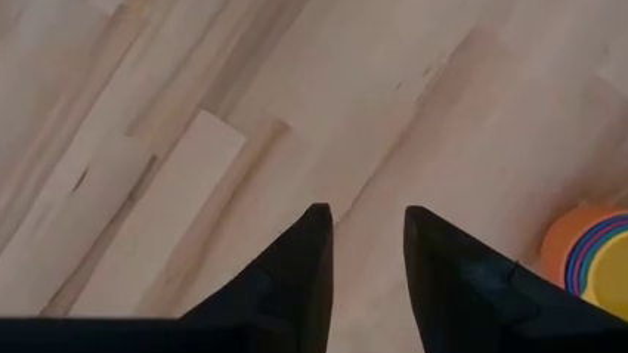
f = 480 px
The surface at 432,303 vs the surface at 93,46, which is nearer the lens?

The surface at 432,303.

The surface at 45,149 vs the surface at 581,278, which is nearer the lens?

The surface at 581,278.

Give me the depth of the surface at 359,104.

Approximately 13.9 in.

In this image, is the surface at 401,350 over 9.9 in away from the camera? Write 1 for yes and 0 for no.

1

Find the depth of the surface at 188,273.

Approximately 15.0 in.

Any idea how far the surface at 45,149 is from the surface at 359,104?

Approximately 9.8 in.

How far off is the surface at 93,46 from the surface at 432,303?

Approximately 14.0 in.

